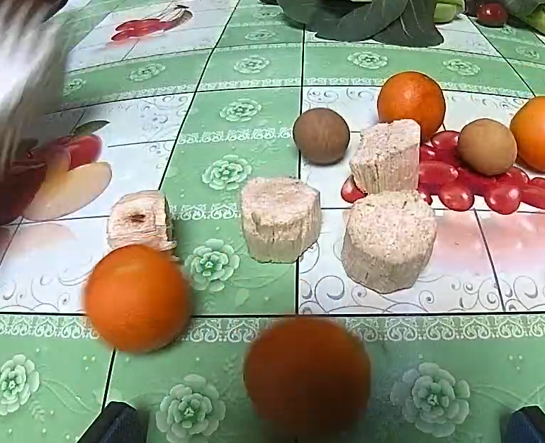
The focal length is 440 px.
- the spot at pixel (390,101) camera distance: 17.4 centimetres
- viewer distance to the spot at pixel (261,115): 21.0 centimetres
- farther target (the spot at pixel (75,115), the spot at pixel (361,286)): The spot at pixel (75,115)
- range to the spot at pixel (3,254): 16.5 centimetres
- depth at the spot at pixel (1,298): 14.8 centimetres
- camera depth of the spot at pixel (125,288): 11.4 centimetres
